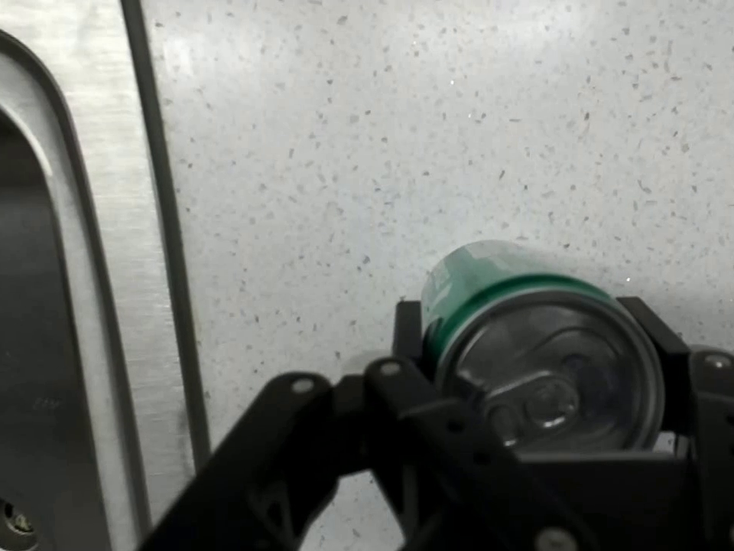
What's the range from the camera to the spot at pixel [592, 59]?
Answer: Roughly 20.4 cm
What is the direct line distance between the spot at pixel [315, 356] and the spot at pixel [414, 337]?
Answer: Roughly 9.8 cm
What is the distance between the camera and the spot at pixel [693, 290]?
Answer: Roughly 21.6 cm
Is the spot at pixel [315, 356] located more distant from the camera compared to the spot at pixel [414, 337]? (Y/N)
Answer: Y
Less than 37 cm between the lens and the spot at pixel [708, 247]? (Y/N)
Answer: Y
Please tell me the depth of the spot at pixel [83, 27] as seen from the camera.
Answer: Roughly 21.1 cm
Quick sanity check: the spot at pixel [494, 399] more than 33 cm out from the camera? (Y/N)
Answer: N
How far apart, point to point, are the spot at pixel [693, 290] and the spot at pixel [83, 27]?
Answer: Roughly 25.1 cm
